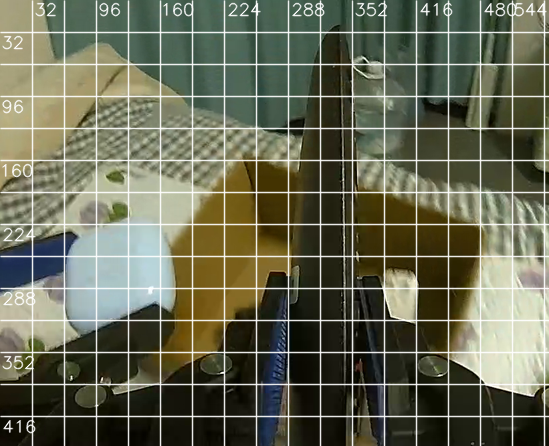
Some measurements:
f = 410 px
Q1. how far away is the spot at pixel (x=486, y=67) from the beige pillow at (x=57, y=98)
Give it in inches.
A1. 74.8

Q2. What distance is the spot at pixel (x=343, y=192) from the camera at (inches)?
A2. 4.3

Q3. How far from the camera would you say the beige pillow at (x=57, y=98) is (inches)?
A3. 26.7

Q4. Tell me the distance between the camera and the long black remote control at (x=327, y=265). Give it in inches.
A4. 4.0

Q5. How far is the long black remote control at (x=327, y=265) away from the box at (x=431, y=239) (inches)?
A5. 9.9

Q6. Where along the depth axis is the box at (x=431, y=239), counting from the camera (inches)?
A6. 12.8

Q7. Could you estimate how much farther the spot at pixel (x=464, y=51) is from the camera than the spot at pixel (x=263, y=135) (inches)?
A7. 48.3

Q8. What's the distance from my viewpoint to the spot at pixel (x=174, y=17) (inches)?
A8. 49.7

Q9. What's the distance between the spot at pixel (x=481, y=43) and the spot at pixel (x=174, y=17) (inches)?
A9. 58.1

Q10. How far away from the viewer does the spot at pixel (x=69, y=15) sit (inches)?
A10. 37.5

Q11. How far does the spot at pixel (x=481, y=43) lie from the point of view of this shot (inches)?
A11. 68.3

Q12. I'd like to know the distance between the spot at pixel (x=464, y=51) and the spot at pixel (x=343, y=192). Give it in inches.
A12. 84.3

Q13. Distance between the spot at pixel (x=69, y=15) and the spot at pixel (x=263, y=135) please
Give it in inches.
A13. 31.7

